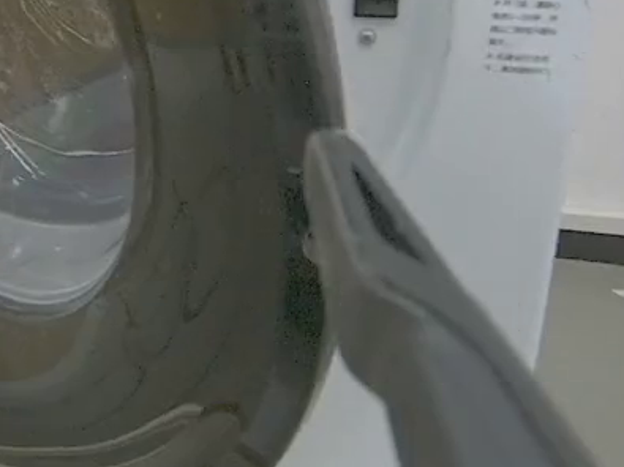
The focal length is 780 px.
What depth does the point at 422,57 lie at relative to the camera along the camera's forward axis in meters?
0.42

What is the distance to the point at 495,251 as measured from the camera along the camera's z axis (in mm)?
461

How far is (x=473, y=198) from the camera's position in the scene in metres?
0.44

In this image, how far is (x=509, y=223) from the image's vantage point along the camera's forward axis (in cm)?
44.9

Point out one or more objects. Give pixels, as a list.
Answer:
- door (217, 212)

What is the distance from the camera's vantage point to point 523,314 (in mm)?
477

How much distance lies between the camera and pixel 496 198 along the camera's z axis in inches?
17.37
